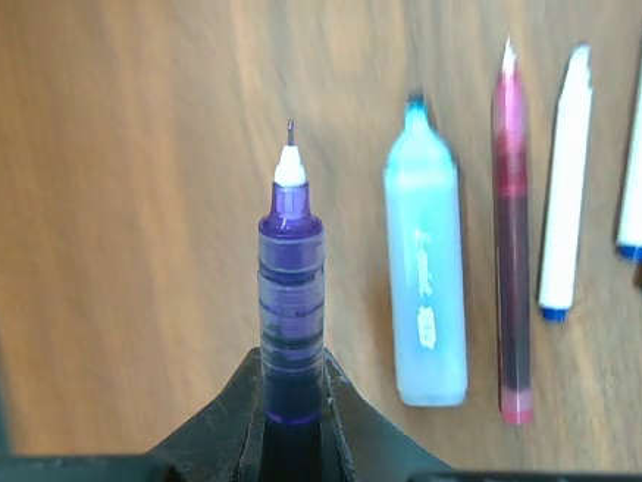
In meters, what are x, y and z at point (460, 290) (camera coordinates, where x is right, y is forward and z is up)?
(0.045, 0.190, -0.016)

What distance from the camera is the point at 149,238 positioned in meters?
0.224

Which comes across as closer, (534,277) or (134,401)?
(534,277)

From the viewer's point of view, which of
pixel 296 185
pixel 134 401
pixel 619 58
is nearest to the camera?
pixel 296 185

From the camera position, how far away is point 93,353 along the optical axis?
23.2cm

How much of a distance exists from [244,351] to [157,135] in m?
0.089

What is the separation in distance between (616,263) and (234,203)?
0.131 metres

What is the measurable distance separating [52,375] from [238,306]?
0.092 metres

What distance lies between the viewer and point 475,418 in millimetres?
199

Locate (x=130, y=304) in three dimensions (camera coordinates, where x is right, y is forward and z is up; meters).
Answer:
(-0.077, 0.227, -0.026)

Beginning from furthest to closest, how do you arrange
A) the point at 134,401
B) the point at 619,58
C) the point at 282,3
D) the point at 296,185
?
the point at 134,401 → the point at 282,3 → the point at 619,58 → the point at 296,185

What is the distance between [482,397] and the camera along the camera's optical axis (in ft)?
0.650

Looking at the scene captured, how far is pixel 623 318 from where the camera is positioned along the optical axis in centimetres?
18.7

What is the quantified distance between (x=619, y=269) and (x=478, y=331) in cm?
4.8

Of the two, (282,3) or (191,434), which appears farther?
(282,3)

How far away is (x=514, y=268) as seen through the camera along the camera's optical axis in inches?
7.43

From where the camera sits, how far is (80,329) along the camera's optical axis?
23.3 cm

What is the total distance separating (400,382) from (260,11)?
0.139m

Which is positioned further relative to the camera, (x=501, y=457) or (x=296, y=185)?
(x=501, y=457)

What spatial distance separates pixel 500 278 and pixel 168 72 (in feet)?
0.462

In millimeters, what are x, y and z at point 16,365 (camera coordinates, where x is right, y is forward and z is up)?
(-132, 241, -54)

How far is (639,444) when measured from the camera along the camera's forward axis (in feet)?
0.615

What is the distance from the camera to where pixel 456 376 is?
0.189 meters
